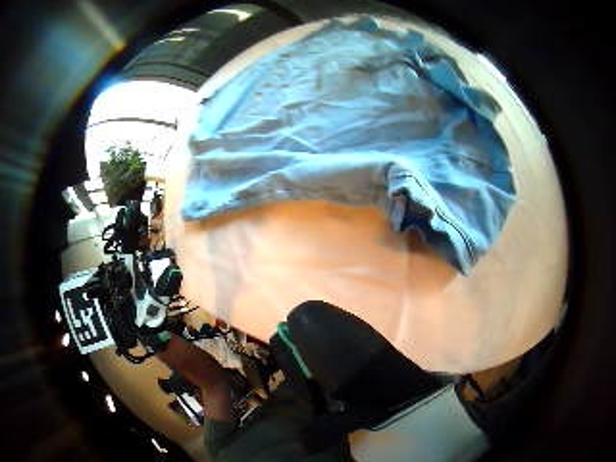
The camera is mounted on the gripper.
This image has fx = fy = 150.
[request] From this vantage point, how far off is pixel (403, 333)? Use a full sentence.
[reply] From the lens, pixel (403, 333) is about 10.4 centimeters away.
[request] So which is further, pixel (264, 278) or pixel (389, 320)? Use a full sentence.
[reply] Checking pixel (264, 278) against pixel (389, 320), the farther from the camera turns out to be pixel (264, 278).
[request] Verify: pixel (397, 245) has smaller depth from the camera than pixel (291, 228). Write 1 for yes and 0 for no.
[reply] 1
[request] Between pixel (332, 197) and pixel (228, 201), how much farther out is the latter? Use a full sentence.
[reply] Pixel (228, 201) is more remote from the camera than pixel (332, 197) by 5.3 centimeters.
